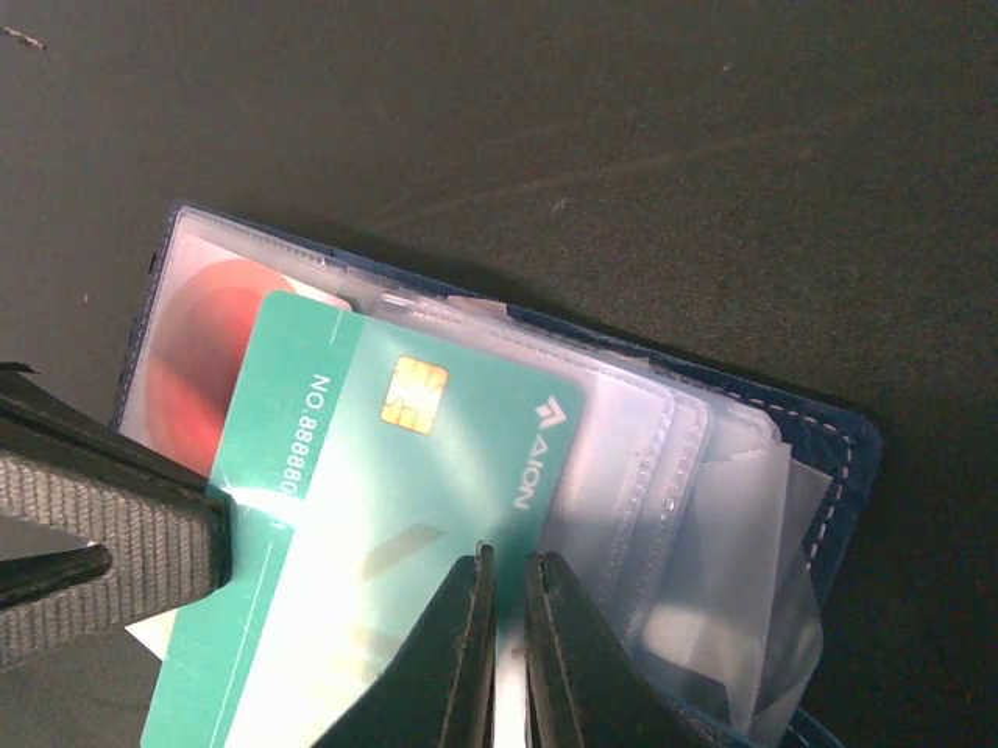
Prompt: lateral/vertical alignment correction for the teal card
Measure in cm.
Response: left: 2.0 cm; up: 1.9 cm

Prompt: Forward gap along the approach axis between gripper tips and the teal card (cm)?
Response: 1.1 cm

